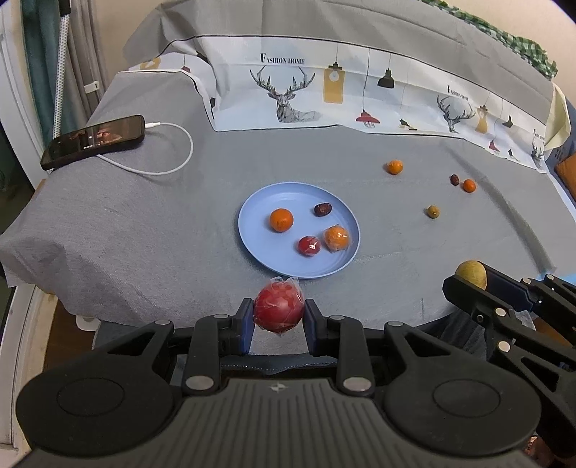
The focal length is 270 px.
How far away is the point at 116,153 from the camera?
11.59 inches

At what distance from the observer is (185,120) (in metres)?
0.43

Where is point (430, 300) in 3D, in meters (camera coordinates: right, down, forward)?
(0.251, 0.101, 0.391)

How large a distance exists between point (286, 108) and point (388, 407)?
29.45 inches

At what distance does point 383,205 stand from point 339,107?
0.38 metres

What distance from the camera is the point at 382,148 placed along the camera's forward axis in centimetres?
63.9

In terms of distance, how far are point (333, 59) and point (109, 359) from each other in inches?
32.31

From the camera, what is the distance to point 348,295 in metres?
0.39

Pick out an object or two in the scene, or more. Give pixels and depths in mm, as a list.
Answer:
- blue plate [259, 202]: 462 mm
- deer-print sheet [324, 94]: 701 mm
- green fruit [433, 211]: 498 mm
- black phone [94, 141]: 283 mm
- dark date [323, 209]: 461 mm
- wrapped orange [337, 238]: 410 mm

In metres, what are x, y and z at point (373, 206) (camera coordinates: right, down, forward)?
(0.186, -0.068, 0.509)

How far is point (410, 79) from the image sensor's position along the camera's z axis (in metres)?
0.65

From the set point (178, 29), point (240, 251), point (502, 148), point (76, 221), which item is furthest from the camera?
point (502, 148)

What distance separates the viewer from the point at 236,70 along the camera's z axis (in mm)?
608

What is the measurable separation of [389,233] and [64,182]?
1.723ft

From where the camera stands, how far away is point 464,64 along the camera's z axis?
59.8cm

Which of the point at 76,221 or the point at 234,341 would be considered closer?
the point at 234,341

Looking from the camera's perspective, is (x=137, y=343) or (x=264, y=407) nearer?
(x=264, y=407)

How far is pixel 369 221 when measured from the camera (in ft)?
1.58
